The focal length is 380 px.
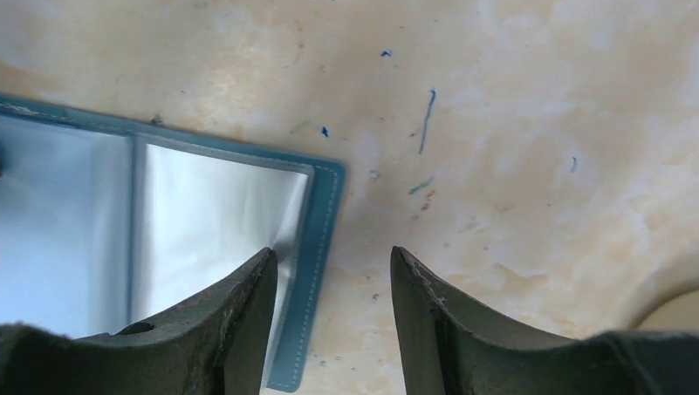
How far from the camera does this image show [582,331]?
186 millimetres

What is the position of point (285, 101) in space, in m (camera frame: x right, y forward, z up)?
(-0.023, 0.137, 0.035)

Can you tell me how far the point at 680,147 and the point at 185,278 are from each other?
21.5cm

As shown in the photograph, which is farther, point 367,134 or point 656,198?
point 656,198

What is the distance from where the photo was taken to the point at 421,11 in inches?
5.20

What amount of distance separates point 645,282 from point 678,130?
0.073m

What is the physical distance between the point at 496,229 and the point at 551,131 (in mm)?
46

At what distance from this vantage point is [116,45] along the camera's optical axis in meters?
0.126

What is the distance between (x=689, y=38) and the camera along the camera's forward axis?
0.474ft

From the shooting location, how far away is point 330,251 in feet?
0.521

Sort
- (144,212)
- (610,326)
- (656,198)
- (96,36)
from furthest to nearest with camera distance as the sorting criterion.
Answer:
(610,326) → (656,198) → (144,212) → (96,36)

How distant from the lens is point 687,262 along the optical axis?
179mm

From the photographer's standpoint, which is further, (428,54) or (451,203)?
(451,203)

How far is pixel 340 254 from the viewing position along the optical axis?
16.0cm

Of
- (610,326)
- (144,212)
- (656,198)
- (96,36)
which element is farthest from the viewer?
(610,326)

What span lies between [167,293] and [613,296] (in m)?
0.206

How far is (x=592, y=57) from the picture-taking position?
0.143 m

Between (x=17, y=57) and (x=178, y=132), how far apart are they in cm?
5.5

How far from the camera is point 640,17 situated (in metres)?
0.140

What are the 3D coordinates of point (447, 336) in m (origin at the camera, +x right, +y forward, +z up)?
(0.019, 0.074, -0.027)

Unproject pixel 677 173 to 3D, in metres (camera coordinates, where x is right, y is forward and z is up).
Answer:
(0.141, 0.163, 0.010)

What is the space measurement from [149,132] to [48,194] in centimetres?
4.7

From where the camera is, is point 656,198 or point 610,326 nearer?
point 656,198
